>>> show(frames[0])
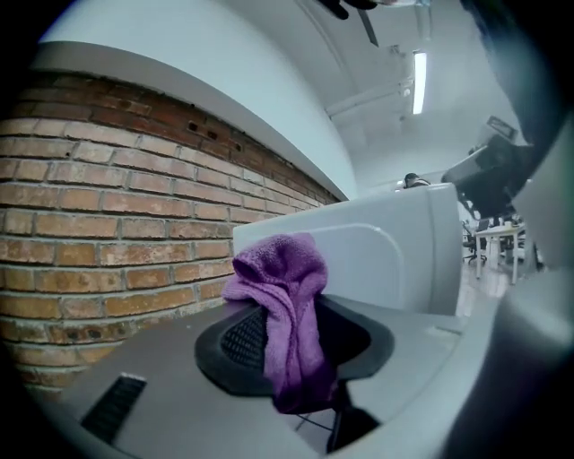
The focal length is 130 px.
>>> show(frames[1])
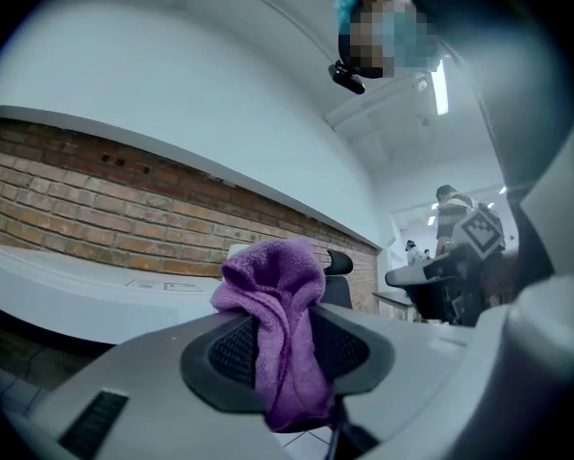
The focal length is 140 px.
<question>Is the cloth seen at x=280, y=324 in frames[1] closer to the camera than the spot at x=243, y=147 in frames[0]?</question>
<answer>yes</answer>
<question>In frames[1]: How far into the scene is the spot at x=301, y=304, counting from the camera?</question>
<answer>about 97 mm</answer>
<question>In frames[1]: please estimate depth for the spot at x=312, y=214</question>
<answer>about 993 mm</answer>
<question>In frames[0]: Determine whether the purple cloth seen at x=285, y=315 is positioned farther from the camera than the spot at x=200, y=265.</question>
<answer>no</answer>
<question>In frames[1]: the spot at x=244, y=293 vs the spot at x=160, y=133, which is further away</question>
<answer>the spot at x=160, y=133</answer>
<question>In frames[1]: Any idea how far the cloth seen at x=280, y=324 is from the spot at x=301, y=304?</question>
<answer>about 21 mm</answer>
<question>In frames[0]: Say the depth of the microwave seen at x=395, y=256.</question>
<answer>about 95 mm</answer>
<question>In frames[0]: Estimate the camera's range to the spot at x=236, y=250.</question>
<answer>about 232 mm</answer>
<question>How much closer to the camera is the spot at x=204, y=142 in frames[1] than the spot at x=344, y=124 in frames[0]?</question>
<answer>1679 mm</answer>
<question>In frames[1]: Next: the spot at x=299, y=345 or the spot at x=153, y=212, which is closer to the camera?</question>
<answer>the spot at x=299, y=345</answer>
